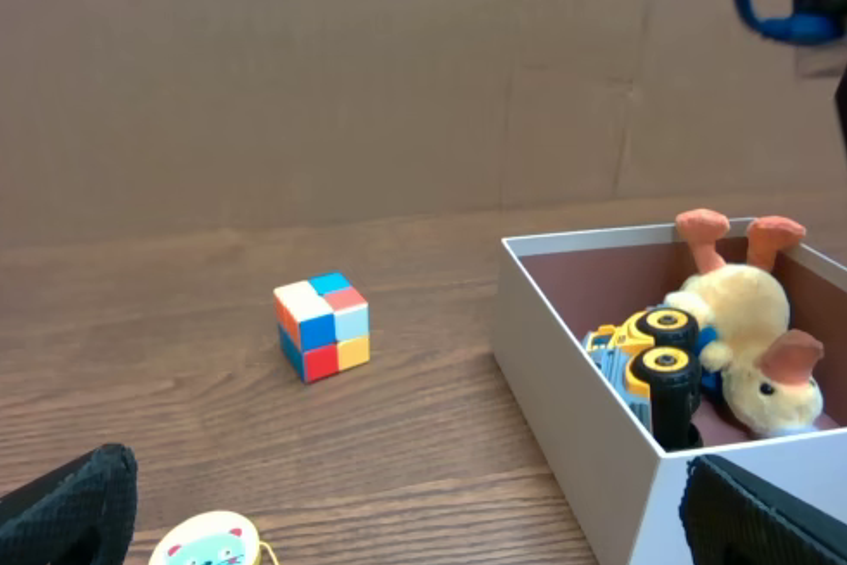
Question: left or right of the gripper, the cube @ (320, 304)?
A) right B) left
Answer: B

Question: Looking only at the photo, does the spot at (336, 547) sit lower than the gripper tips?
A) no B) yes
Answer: B

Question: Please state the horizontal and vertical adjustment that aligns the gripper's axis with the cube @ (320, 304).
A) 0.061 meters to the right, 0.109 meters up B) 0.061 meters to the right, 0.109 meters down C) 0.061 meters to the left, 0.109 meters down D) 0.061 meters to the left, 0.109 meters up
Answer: C

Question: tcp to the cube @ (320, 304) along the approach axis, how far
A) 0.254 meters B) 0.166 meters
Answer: A

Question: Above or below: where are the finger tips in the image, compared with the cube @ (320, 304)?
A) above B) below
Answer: B

